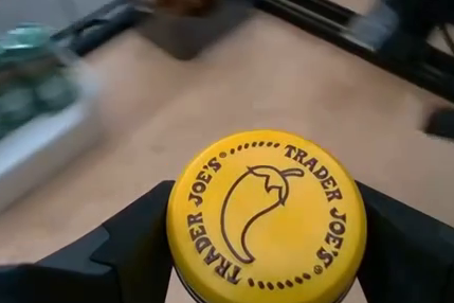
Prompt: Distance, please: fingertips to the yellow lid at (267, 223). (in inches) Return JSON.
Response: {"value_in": 1.3}

